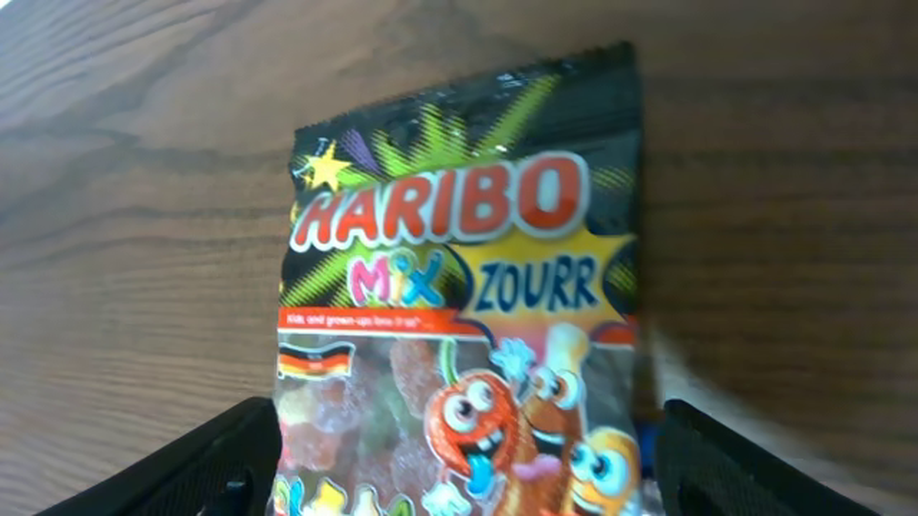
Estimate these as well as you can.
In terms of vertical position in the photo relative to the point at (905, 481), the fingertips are further up.
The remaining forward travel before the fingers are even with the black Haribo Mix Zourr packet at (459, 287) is 3.7cm.
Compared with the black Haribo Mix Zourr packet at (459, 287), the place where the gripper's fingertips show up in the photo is lower.
